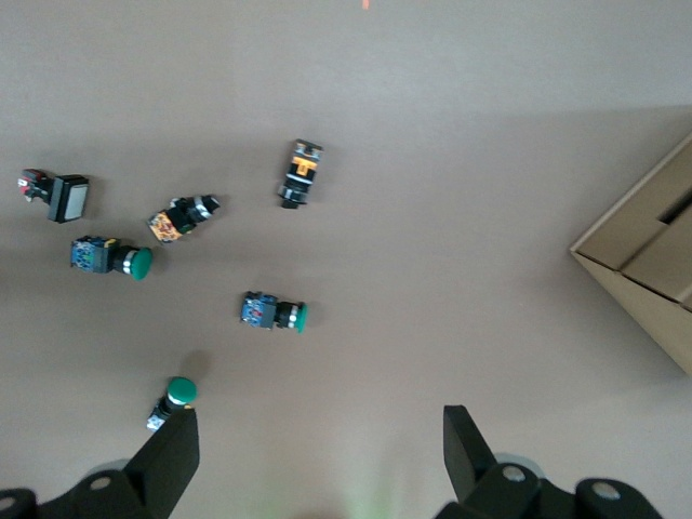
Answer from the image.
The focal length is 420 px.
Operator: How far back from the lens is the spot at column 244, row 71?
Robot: It's 443 mm away.
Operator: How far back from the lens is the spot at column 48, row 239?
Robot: It's 484 mm away.
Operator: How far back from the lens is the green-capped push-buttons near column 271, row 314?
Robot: It's 508 mm away.
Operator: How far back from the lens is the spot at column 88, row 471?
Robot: It's 598 mm away.
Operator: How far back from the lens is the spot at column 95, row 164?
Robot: It's 462 mm away.
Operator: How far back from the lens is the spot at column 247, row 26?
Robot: It's 429 mm away.
